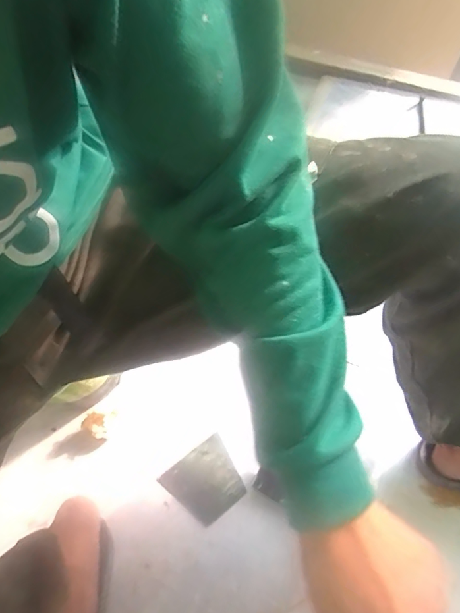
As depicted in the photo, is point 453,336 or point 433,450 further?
point 433,450

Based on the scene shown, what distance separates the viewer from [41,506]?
64.8 cm

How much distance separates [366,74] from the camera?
0.968 meters

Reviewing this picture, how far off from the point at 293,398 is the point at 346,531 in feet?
0.290

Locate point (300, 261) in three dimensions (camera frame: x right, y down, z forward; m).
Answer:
(0.046, -0.029, 0.304)

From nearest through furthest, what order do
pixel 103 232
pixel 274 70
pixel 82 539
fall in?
pixel 274 70 → pixel 103 232 → pixel 82 539

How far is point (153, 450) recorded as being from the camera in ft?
2.291

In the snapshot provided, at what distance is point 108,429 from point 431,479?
47.4cm

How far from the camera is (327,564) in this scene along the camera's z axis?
29.1 cm

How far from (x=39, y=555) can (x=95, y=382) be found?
0.881ft

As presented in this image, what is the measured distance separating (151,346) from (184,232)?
0.179m

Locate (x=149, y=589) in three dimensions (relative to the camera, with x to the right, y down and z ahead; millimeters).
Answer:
(-108, 380, 618)

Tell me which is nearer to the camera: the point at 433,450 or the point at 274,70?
the point at 274,70

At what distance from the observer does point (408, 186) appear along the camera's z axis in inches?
13.86

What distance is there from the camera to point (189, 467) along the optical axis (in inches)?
27.04

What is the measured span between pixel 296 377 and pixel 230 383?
1.356 feet

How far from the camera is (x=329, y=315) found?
0.316m

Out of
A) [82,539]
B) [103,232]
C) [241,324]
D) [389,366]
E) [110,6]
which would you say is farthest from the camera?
[389,366]

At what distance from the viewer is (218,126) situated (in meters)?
0.251

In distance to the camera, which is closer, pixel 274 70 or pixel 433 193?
pixel 274 70

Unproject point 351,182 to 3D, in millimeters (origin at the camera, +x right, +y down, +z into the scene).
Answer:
(93, -95, 358)

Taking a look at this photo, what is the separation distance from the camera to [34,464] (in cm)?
68.4

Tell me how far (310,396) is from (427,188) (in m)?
0.179
